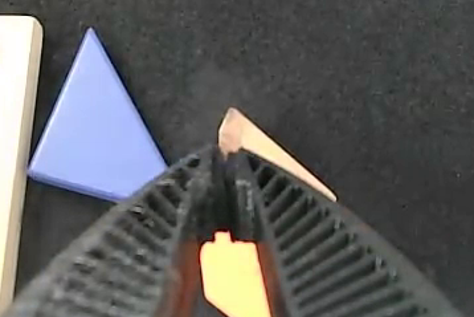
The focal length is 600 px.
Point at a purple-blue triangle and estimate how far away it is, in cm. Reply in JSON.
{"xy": [97, 149], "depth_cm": 16.9}
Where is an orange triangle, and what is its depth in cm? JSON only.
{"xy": [232, 275], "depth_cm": 16.1}
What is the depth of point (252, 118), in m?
0.185
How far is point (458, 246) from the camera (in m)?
0.174
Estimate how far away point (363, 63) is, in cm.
19.4
